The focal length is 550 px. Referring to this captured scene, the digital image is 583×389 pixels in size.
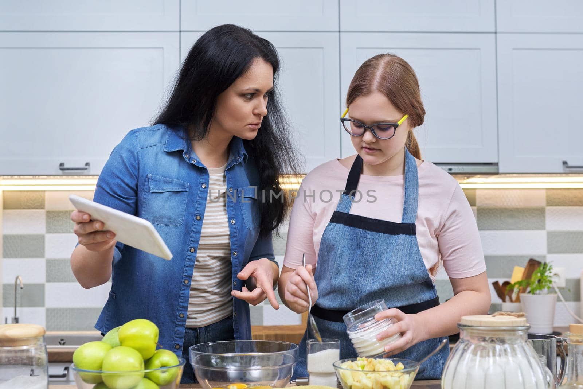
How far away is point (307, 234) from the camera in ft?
4.66

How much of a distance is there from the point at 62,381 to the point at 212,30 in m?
1.55

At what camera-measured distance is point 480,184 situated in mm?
2738

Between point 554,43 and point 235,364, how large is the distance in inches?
84.5

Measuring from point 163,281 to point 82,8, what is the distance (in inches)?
59.2

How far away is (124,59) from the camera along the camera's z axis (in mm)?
2330

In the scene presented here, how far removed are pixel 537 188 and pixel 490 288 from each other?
55 centimetres

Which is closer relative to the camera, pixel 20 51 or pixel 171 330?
pixel 171 330

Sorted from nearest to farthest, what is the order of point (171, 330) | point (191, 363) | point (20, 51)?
point (191, 363), point (171, 330), point (20, 51)

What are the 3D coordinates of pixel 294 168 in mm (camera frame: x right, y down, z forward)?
(8, -75, 1604)

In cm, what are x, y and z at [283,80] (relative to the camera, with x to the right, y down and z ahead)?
(-3, -49, 237)

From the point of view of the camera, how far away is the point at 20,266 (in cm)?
265

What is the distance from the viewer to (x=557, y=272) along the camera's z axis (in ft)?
8.93

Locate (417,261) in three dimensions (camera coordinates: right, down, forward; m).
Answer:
(0.30, 0.16, 1.31)

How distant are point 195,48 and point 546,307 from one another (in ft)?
6.44

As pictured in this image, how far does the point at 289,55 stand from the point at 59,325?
1657mm

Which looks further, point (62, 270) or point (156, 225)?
point (62, 270)

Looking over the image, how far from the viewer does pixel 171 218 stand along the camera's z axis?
1.36 metres

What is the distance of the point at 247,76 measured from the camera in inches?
52.8

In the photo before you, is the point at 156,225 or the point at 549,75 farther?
the point at 549,75

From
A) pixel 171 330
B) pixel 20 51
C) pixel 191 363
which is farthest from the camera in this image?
pixel 20 51

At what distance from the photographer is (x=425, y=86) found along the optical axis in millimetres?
2408

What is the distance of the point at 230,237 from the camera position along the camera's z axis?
1393 millimetres
